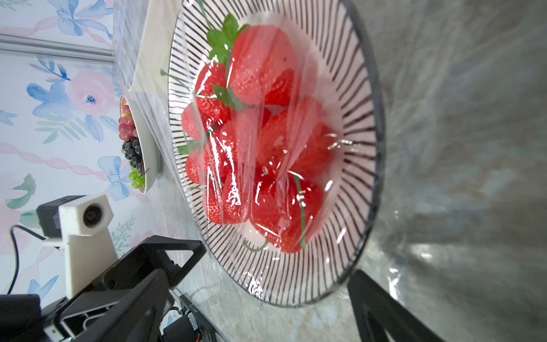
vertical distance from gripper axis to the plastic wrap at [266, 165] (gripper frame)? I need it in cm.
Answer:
3.8 up
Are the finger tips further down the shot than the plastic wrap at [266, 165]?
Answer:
yes
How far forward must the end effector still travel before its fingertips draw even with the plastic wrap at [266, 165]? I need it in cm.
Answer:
4.4
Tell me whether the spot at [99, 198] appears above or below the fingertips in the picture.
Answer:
above
